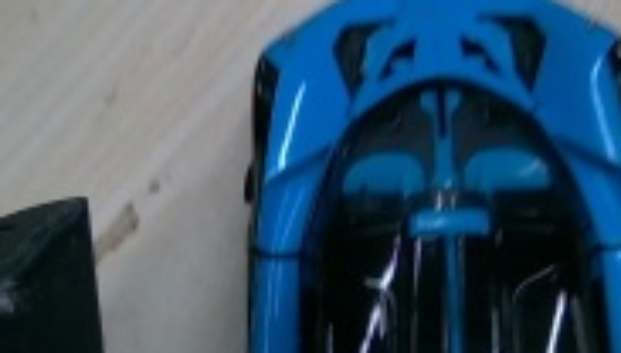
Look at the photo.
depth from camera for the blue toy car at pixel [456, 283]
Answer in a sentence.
The blue toy car at pixel [456, 283] sits 10.2 centimetres from the camera.
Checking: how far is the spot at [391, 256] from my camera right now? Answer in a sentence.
The camera is separated from the spot at [391, 256] by 10.6 centimetres.
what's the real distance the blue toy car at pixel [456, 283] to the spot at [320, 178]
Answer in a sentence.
The vector from the blue toy car at pixel [456, 283] to the spot at [320, 178] has a length of 2.8 centimetres.
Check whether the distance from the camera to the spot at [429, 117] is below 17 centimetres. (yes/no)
yes
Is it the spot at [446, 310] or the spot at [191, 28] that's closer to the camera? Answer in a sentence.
Comparing the spot at [446, 310] with the spot at [191, 28], the nearer to the camera is the spot at [446, 310].
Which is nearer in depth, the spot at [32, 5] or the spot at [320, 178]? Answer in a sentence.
Of the spot at [32, 5] and the spot at [320, 178], the shallower in depth is the spot at [320, 178].
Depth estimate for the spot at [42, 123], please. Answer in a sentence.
The spot at [42, 123] lies at roughly 17.0 centimetres from the camera.
